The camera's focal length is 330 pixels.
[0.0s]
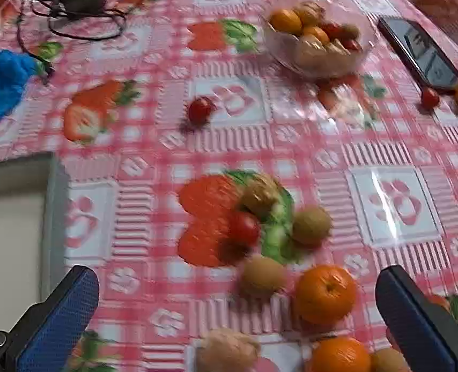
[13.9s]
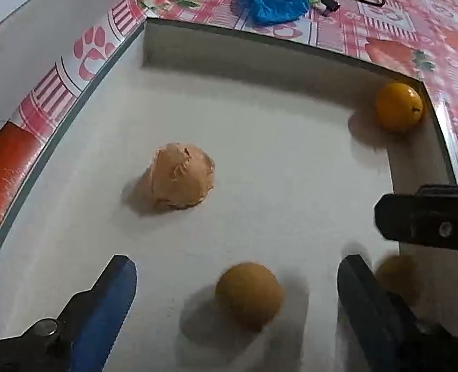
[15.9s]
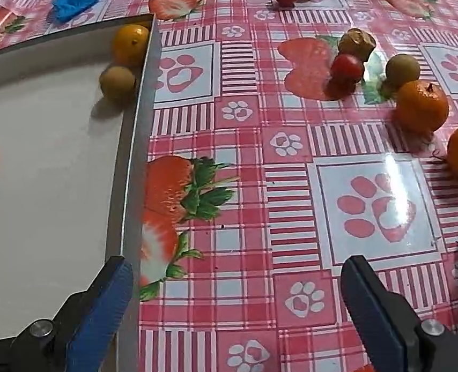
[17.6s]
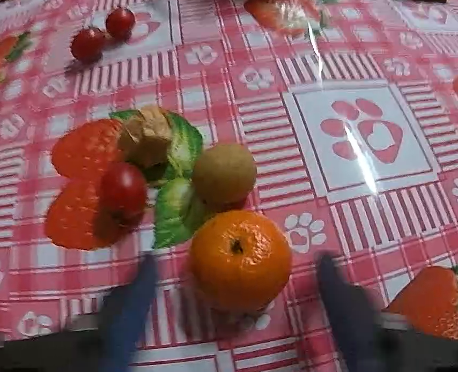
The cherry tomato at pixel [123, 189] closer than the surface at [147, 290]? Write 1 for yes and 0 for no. 0
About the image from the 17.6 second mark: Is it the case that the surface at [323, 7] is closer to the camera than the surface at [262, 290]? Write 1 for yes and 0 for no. 0
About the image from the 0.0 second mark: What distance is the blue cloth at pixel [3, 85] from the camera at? Around 0.312 m.
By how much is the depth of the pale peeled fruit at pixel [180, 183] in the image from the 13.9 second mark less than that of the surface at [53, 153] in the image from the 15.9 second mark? 0.057 m.
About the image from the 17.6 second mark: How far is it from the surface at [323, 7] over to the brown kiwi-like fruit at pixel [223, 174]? Around 0.170 m.
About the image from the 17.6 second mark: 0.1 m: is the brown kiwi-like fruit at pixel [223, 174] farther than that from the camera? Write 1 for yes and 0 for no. 1
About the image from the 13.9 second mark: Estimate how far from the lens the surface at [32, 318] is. Around 0.123 m.
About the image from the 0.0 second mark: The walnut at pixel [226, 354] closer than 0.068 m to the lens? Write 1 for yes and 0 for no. 0
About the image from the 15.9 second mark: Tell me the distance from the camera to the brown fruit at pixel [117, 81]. Around 0.207 m.
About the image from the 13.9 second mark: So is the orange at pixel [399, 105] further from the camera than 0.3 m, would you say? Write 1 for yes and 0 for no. 0
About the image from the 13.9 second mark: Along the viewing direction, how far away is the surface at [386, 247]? Around 0.159 m.
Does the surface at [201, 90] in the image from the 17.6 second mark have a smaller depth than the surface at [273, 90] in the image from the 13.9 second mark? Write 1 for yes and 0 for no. 1
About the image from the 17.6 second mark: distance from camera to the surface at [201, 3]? Around 0.219 m.
